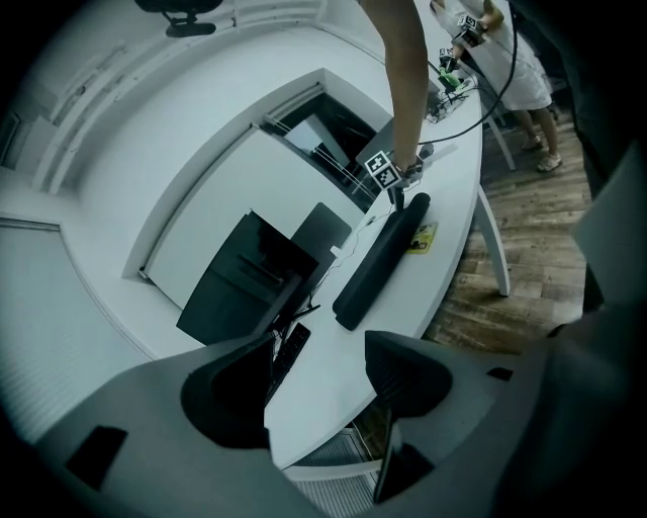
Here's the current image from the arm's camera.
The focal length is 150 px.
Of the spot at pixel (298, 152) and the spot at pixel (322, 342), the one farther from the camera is the spot at pixel (298, 152).
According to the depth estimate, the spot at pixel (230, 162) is 0.797 m from the camera.
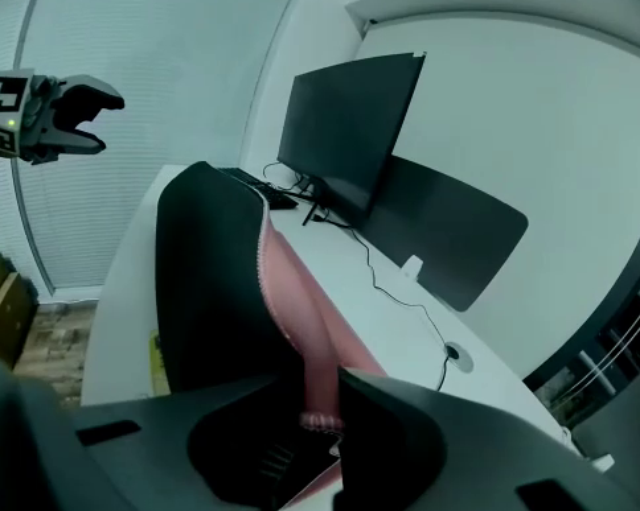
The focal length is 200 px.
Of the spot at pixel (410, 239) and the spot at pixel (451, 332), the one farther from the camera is the spot at pixel (410, 239).
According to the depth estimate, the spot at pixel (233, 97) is 0.738 m from the camera.
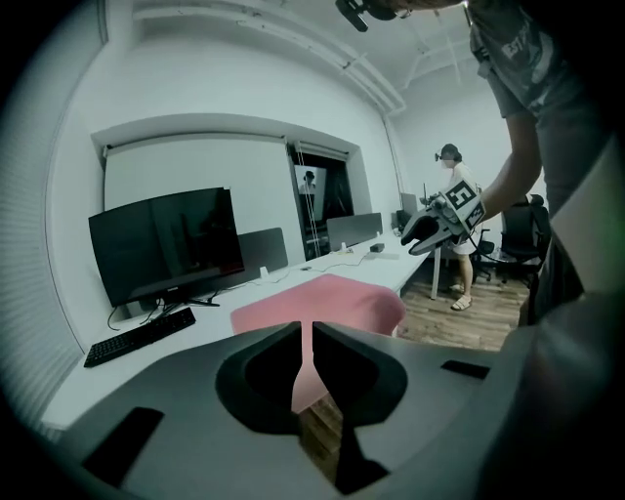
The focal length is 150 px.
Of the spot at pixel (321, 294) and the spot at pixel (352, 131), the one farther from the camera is the spot at pixel (352, 131).
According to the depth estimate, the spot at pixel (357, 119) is 1.414 m from the camera.
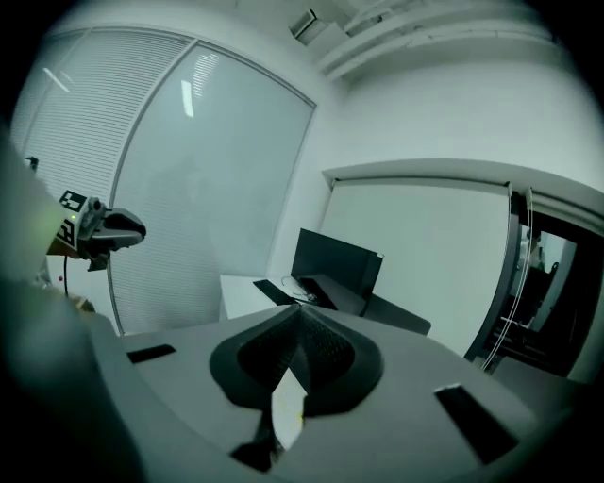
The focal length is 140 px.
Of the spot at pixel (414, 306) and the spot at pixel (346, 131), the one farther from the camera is the spot at pixel (346, 131).
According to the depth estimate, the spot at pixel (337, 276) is 0.695 m from the camera.
